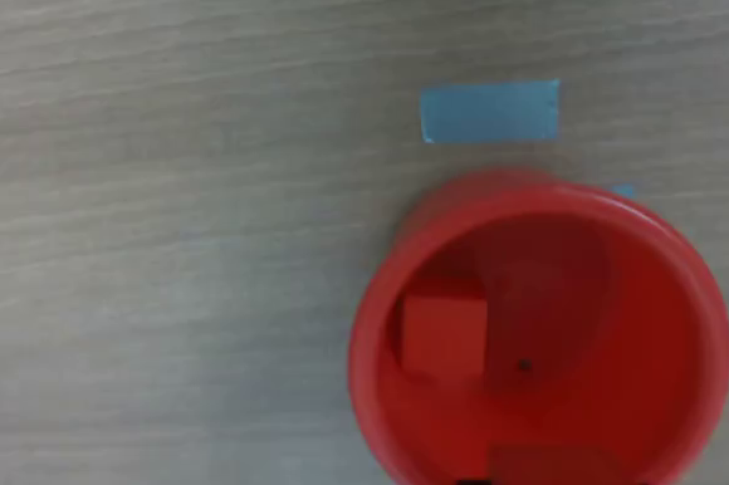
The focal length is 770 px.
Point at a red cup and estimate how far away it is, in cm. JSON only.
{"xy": [606, 353], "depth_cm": 25.7}
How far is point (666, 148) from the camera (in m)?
0.250
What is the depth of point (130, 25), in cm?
23.8
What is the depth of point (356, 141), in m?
0.249
